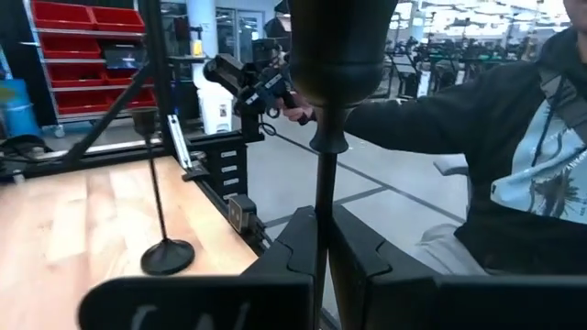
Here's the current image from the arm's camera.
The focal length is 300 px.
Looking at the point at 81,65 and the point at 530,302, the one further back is the point at 81,65.
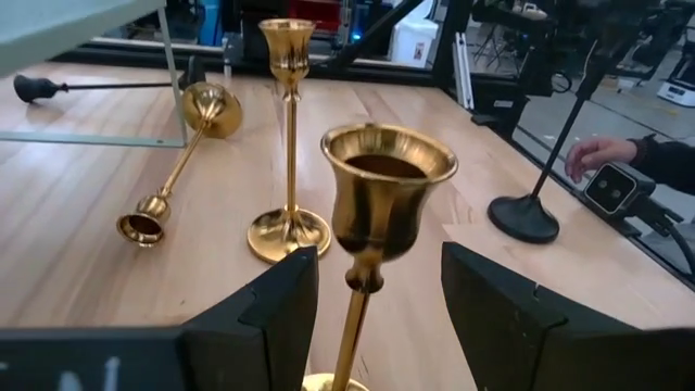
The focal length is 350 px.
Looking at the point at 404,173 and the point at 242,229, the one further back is the point at 242,229.
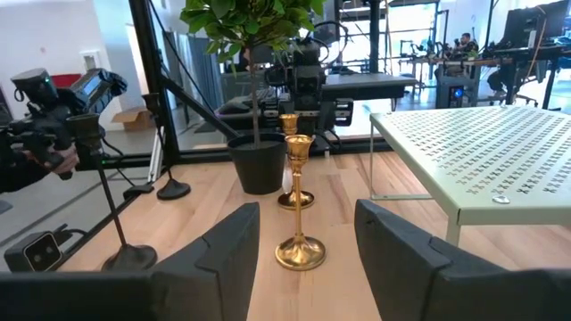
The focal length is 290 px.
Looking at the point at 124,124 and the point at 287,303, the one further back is the point at 124,124.
